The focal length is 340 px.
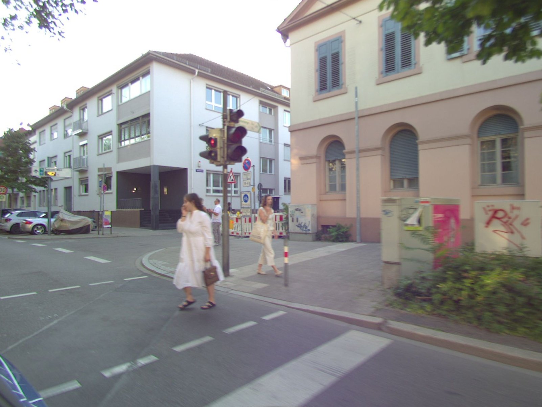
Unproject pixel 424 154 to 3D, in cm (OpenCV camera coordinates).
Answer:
(480, -148, 1047)

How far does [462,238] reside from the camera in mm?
4235

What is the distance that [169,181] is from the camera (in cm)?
2480

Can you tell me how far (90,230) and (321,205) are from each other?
44.3 ft

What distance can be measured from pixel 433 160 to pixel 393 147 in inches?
63.4

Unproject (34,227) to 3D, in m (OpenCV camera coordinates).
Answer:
(-13.48, 1.31, 19.54)

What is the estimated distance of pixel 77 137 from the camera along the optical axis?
2919 centimetres

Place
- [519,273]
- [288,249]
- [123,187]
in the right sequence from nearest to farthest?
[519,273] < [288,249] < [123,187]

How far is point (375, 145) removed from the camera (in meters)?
11.6

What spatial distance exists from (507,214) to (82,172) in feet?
98.1

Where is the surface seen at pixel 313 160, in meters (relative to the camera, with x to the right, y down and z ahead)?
(1.66, -1.62, 13.21)

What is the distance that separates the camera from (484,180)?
994cm

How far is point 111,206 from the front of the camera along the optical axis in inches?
1005

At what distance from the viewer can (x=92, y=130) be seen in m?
28.3

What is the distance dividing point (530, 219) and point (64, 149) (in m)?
37.2

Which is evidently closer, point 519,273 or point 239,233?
point 519,273

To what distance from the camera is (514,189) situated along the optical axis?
30.5 ft

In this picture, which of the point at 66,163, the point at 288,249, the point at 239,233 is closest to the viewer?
the point at 288,249

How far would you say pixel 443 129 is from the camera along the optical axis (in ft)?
33.0

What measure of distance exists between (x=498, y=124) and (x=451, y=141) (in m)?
1.27

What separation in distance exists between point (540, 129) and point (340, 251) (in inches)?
247

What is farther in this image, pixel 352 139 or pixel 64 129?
pixel 64 129

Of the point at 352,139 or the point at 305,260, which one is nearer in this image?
the point at 305,260
